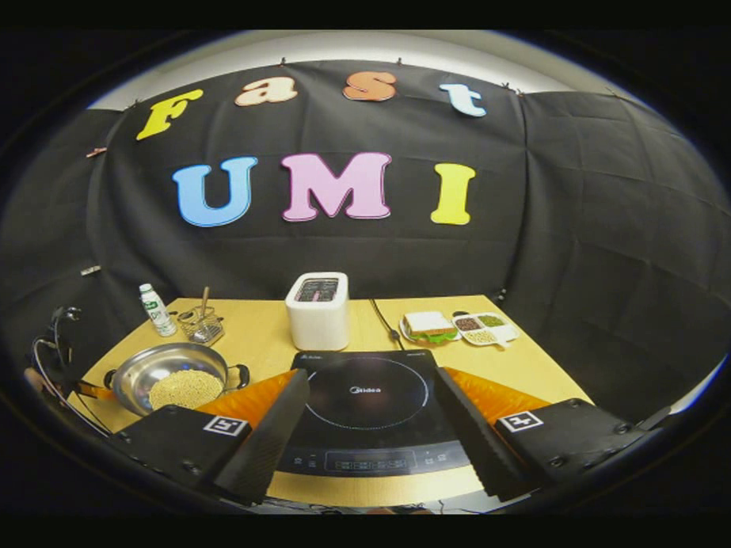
<question>how far away is pixel (x=470, y=265) from the camera in this shot
Measure in centimetres.</question>
<answer>87</answer>
<question>Give me the depth of pixel (x=424, y=396). Measure in centimetres.</question>
<answer>32</answer>
<question>Can you measure pixel (x=424, y=396) to pixel (x=462, y=143), in centimetres?</question>
<answer>86</answer>
<question>Straight-line distance, pixel (x=499, y=191) to pixel (x=387, y=178), in centimetres?</question>
<answer>44</answer>
<question>Which one is deeper in the image, pixel (x=387, y=178) or pixel (x=287, y=281)?</question>
<answer>pixel (x=287, y=281)</answer>
